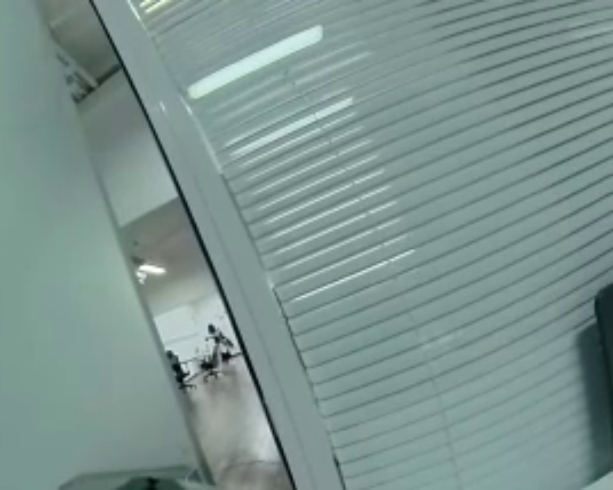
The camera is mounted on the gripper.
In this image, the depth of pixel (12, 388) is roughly 37.6cm.
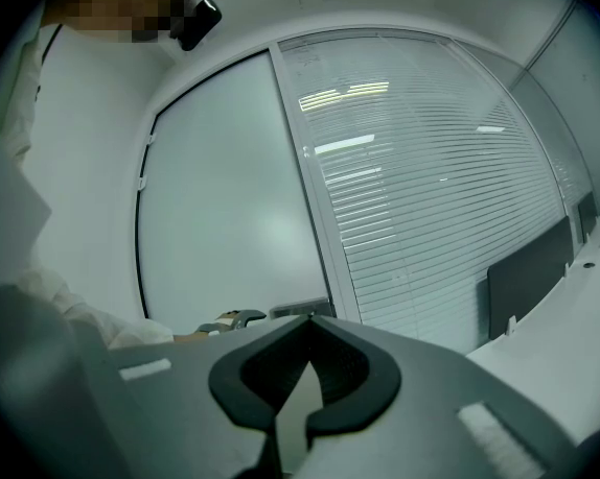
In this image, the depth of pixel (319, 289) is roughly 40.2cm.
